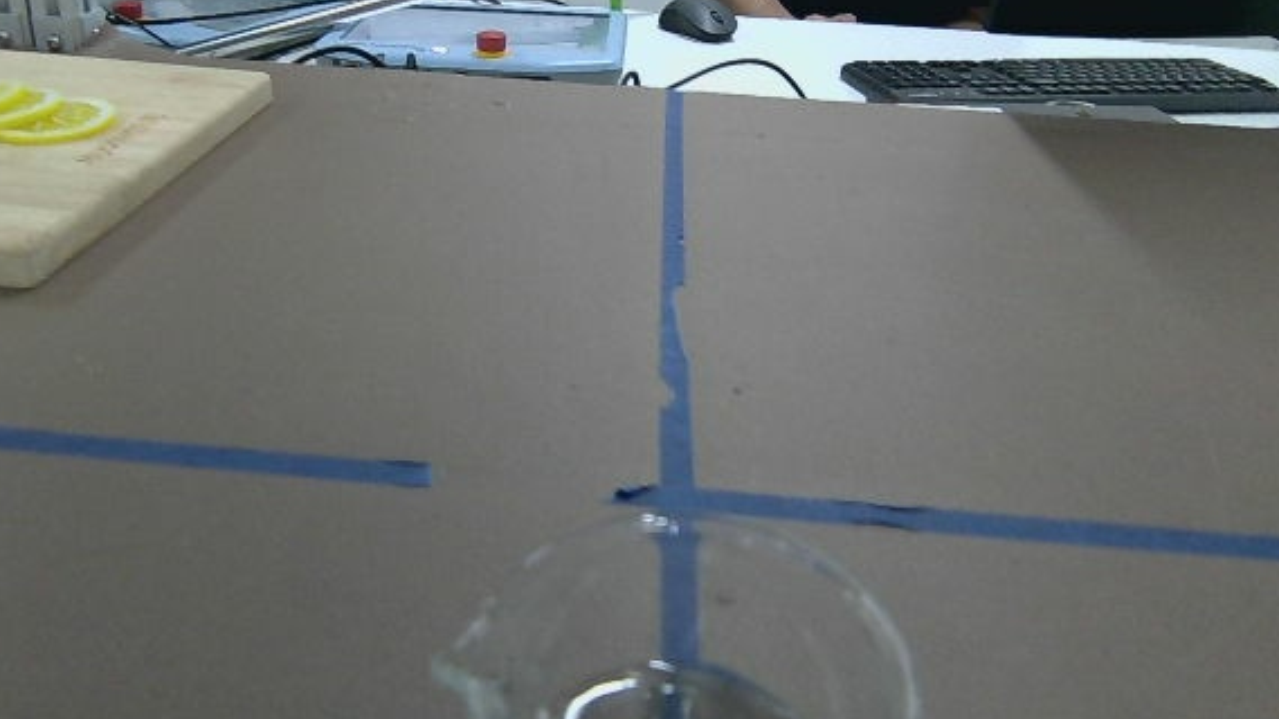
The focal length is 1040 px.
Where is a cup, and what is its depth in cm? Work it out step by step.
Pixel: (657, 636)
Endpoints: (461, 636), (900, 636)
Apparent size = 900 - 461 = 439 px
Actual size ~ 10.5 cm
Depth = focal length * actual size / apparent size = 1040 * 10.5 / 439 = 24.9 cm
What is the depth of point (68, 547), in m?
0.267
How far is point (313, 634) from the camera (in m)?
0.245
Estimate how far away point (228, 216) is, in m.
0.453
